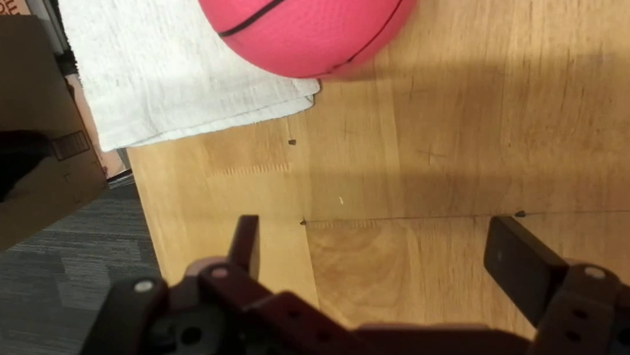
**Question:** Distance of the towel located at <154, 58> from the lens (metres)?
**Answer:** 0.313m.

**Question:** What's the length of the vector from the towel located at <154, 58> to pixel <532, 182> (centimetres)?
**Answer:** 27.9cm.

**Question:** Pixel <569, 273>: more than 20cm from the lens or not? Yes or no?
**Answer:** No.

